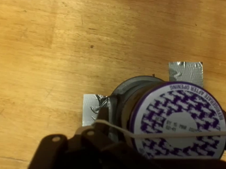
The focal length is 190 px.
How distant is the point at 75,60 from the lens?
0.866 feet

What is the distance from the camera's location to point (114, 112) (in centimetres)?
25.5

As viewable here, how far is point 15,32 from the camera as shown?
0.871ft

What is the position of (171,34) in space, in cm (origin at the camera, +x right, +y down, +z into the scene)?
(8.3, -7.1, 26.9)

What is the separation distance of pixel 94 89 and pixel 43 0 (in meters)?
0.139

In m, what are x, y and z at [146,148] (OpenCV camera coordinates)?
(0.022, 0.042, 0.122)

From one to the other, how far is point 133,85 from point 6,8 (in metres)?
0.199

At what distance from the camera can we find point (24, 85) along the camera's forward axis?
261 mm

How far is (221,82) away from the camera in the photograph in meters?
0.266

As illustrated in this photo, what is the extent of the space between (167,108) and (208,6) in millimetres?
221

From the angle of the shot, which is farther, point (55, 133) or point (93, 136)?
point (55, 133)

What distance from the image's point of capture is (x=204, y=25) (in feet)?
0.887

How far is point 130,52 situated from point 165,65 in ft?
0.169

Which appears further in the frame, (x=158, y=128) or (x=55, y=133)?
(x=55, y=133)

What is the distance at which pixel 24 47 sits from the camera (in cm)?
26.4

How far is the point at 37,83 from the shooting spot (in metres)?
0.261

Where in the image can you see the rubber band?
(181, 135)

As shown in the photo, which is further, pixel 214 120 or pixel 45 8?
pixel 45 8
